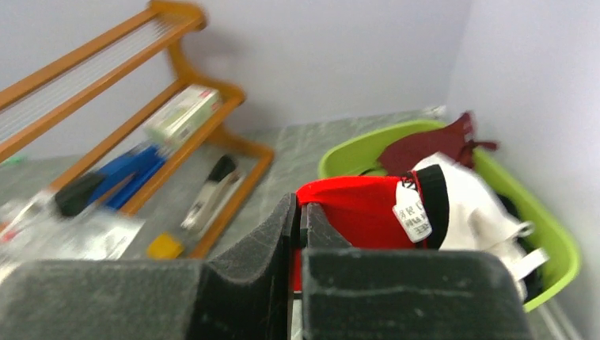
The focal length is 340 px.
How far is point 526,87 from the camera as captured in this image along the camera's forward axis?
0.520 meters

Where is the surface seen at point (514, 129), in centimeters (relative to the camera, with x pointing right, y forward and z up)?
(36.5, 56.5, 6.9)

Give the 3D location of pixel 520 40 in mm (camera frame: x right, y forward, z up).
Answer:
(348, 518, 205)

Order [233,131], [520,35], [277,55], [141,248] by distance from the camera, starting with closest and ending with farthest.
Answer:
[520,35] < [141,248] < [277,55] < [233,131]

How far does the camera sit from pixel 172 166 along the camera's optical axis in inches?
19.59

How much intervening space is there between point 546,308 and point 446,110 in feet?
1.507

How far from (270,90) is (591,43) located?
20.79 inches

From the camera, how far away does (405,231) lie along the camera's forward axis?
14.8 centimetres

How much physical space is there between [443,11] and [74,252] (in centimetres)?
70.2

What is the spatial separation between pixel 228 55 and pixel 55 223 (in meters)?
0.395

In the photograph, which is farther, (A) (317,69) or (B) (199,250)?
(A) (317,69)

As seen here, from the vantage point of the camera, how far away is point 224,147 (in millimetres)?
734

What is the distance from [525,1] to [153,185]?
23.86 inches

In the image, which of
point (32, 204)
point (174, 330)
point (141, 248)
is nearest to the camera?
point (174, 330)

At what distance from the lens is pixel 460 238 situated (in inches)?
16.78

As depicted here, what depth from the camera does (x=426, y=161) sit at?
0.515 meters

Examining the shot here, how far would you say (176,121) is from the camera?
0.519 meters

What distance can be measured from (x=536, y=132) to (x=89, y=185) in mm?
631

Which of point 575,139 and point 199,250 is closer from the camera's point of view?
point 575,139

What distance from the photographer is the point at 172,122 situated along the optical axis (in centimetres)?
51.7

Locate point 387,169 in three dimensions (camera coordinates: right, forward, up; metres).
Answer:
(0.155, 0.602, 0.002)

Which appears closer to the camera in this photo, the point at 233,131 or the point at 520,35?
the point at 520,35

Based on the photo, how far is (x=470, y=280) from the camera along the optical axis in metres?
0.032
